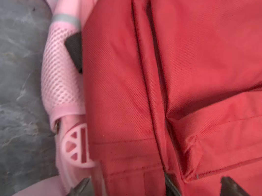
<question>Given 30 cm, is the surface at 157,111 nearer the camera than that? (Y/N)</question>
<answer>Y.</answer>
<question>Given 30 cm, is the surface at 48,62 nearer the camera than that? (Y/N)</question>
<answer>Y.</answer>
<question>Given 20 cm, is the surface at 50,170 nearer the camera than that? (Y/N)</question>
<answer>Y.</answer>
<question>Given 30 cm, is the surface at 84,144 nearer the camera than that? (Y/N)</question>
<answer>Y.</answer>
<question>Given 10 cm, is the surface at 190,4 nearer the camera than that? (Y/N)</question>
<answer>N.</answer>
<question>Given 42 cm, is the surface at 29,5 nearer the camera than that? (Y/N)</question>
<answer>Y.</answer>
